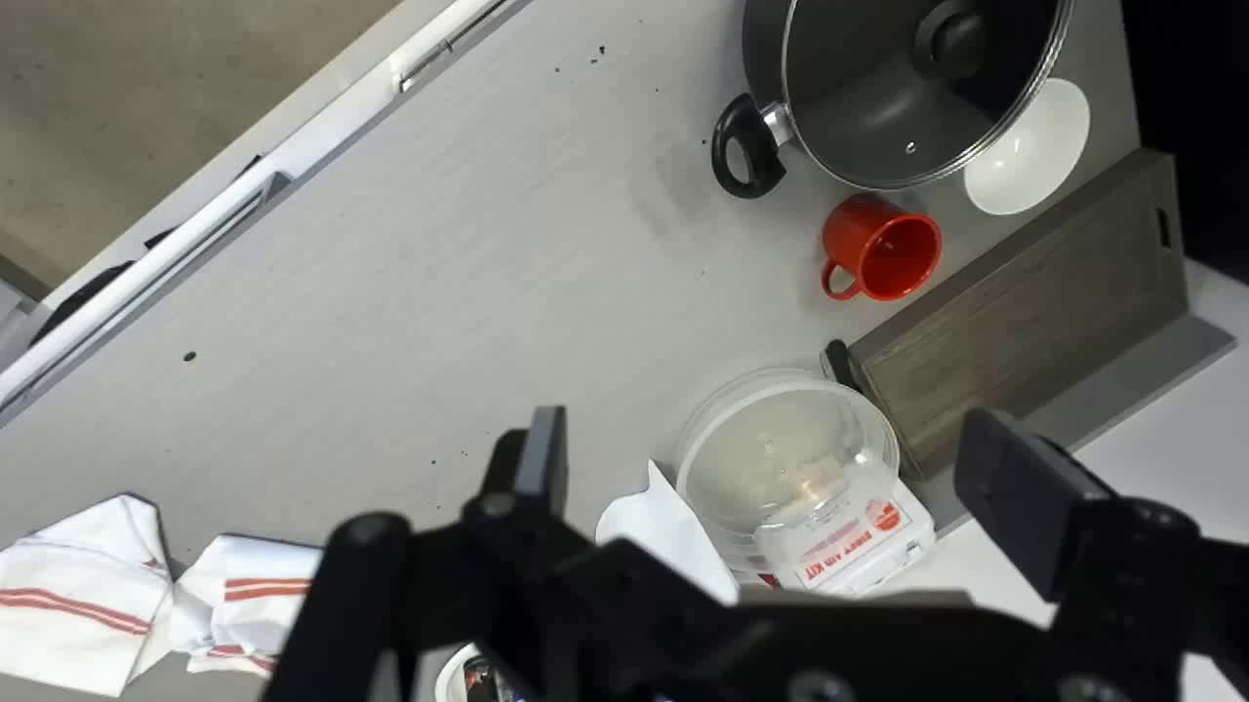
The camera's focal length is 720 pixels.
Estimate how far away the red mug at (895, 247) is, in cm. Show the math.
Real size ≈ 11.5 cm
Edge pixels: (823, 246), (940, 248)
Size in the image = √((940 − 823)² + (248 − 246)²) = 117 px
Distance = focal length × real size ÷ size in the image = 720 × 11.5 ÷ 117 = 70.8 cm
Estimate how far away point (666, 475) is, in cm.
87.6
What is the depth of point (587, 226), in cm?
67.8
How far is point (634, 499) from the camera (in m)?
0.87
